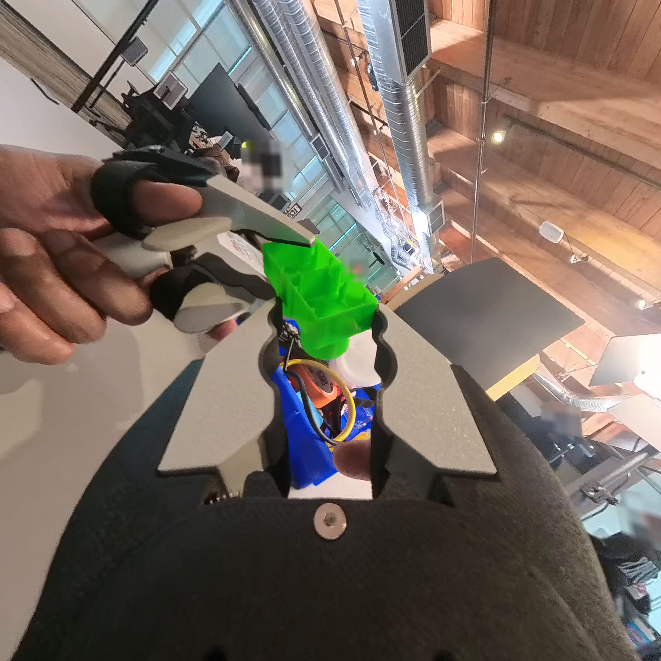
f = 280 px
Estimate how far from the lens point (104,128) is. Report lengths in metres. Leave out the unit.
3.442
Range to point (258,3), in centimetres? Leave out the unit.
397.7
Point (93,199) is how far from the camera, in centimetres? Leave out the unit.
13.3
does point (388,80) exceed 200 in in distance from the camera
nope
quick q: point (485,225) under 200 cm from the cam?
nope
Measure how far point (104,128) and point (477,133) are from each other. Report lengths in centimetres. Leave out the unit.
465.5
